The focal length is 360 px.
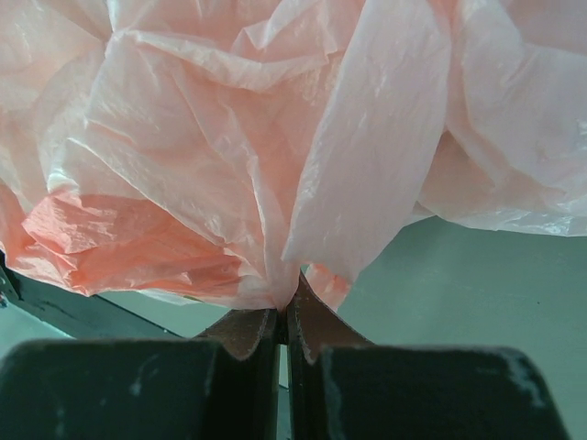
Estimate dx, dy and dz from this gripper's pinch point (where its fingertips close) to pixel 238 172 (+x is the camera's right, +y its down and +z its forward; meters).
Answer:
(-0.017, -0.039, -0.012)

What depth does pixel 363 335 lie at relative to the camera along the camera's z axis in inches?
9.04

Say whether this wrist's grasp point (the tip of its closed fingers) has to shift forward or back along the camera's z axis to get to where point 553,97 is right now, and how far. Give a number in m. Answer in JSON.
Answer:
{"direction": "back", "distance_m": 0.032}

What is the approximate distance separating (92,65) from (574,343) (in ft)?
0.851

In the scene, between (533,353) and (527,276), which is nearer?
(527,276)

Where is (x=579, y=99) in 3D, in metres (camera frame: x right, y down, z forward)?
(0.092, -0.040, 0.115)

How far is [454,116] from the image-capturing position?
127 mm

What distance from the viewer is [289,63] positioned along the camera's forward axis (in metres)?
0.134

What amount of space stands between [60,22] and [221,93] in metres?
0.095

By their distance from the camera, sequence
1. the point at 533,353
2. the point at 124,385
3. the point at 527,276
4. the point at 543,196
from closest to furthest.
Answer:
the point at 124,385
the point at 543,196
the point at 527,276
the point at 533,353

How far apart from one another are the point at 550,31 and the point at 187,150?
0.425 feet

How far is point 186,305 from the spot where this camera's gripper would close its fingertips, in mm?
183

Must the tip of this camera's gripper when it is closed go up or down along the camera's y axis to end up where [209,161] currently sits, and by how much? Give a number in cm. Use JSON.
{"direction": "up", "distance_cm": 4.4}

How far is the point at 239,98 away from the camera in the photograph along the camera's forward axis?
13.9cm

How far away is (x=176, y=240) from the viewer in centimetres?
14.9

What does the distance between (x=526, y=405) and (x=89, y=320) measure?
1.511ft

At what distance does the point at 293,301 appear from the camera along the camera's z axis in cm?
10.2

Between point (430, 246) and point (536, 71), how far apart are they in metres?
0.085

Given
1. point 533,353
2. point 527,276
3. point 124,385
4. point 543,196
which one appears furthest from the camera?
point 533,353

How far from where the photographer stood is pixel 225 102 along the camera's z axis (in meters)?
0.139

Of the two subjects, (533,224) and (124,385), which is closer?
(124,385)

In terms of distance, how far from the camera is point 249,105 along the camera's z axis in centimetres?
13.9

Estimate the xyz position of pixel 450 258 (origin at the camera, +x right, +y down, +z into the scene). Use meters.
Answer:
(0.076, 0.017, 0.173)

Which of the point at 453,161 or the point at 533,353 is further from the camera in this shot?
the point at 533,353

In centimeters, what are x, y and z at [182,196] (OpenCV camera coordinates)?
(-4.3, -1.0, 13.8)

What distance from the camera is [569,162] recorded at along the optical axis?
12.3 centimetres
